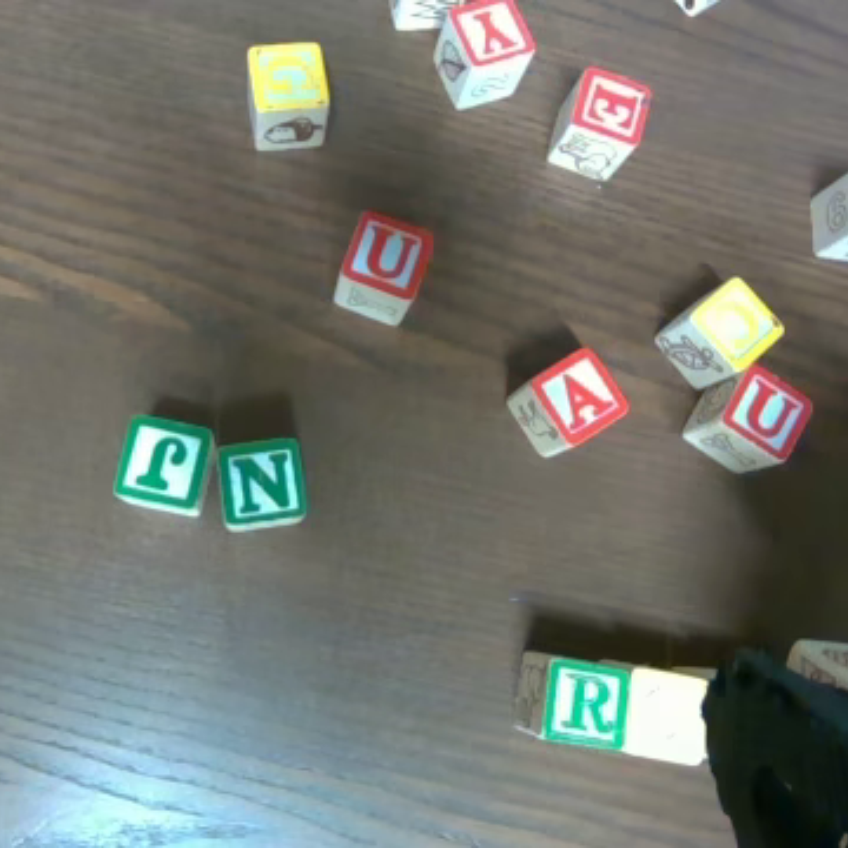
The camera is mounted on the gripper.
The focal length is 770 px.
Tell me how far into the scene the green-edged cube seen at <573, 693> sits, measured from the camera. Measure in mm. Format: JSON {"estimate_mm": 269}
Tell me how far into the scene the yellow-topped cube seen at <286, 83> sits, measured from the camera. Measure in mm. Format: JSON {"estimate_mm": 306}
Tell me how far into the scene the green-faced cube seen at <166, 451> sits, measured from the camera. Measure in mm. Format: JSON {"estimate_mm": 273}
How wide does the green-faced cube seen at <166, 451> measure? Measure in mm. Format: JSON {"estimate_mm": 30}
